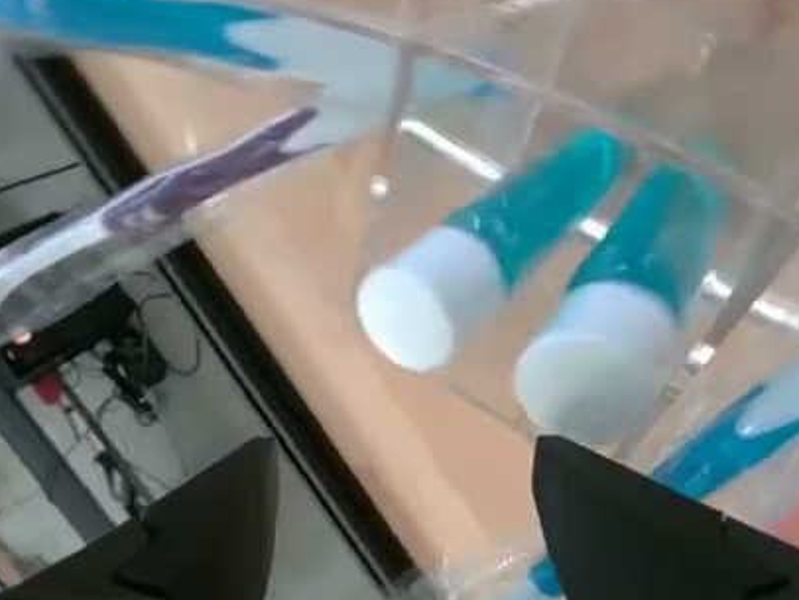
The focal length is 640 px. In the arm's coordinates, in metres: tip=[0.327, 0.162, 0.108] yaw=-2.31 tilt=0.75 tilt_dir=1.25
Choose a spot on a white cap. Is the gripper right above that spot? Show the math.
White cap: pixel (431, 294)
Where the gripper would land: (637, 234)
Offset right in the image ≈ -0.007 m
Offset up in the image ≈ 0.022 m, after correcting for the viewing angle (in raw pixels, the point is below the landing spot)
Image right, in the arm's axes = (cos(yaw), sin(yaw)) = (cos(-2.31), sin(-2.31)) = (-0.674, -0.739)
Image up, in the arm's axes = (-sin(yaw), cos(yaw)) = (0.739, -0.674)
Move = offset right × image right + offset up × image up = -0.007 × (-0.674, -0.739) + 0.022 × (0.739, -0.674) = (0.021, -0.010) m
Goal = tip + move = (0.327, 0.162) + (0.021, -0.010) = (0.348, 0.152) m
Distance to move = √(0.021² + (-0.010)²) = 0.023 m
Lined up (within 0.02 m)? 0.023 ≥ 0.02, so no
